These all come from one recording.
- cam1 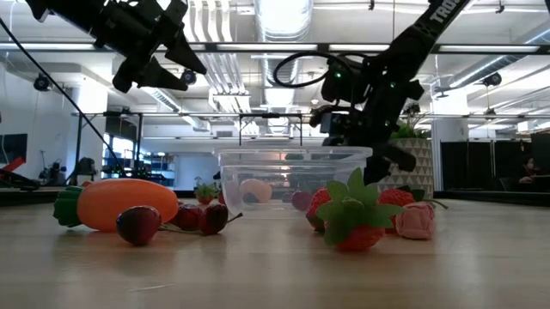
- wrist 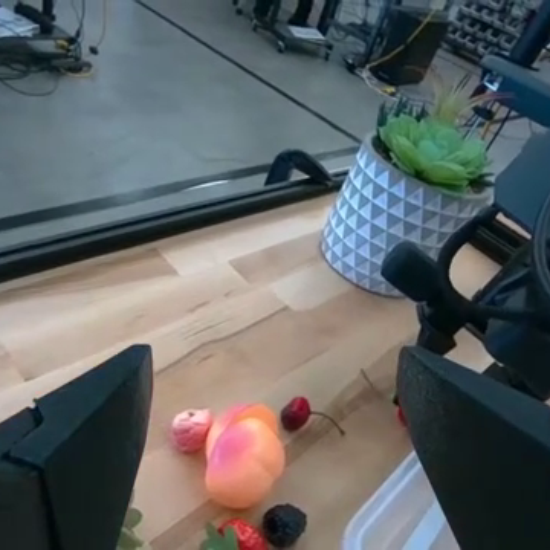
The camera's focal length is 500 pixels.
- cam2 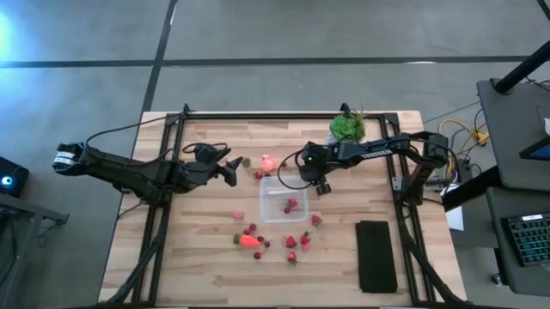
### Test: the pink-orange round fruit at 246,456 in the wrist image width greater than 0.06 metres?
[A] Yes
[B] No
[B]

